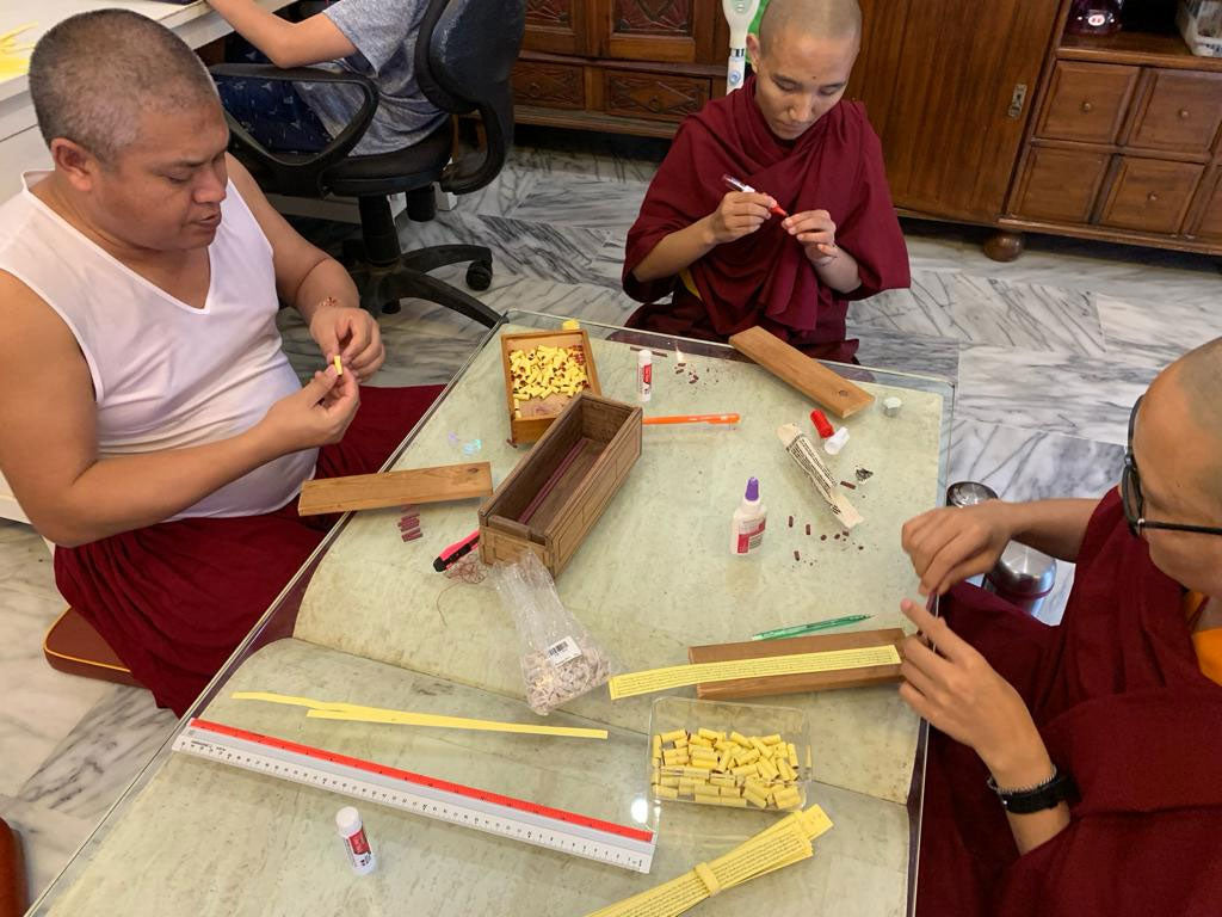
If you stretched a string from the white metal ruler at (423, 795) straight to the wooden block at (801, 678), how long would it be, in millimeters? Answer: 260 mm
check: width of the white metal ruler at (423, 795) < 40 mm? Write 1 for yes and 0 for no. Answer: 1
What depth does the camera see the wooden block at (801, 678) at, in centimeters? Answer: 80 cm
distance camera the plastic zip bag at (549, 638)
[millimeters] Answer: 827 mm
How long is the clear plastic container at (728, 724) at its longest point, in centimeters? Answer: 11 cm
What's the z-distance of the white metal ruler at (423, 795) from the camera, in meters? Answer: 0.74 m
